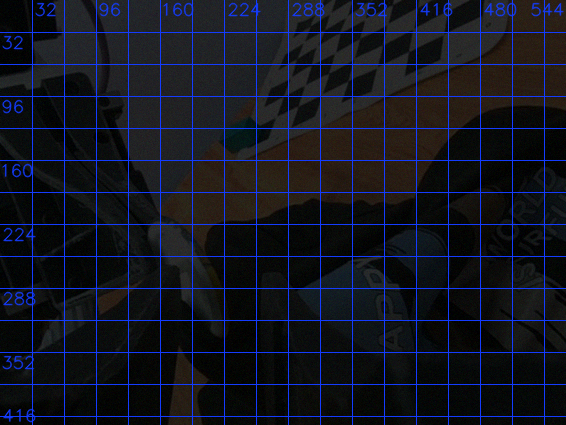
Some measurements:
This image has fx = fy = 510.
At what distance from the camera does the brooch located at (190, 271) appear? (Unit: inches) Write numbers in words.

six inches

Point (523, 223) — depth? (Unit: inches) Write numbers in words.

eleven inches

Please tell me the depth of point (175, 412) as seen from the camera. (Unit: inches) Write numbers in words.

seventeen inches

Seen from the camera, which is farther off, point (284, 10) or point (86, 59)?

point (284, 10)

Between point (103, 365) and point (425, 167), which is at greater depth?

point (425, 167)

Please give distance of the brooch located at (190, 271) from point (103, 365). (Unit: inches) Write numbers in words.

three inches

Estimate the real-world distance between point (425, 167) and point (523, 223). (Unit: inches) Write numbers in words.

five inches

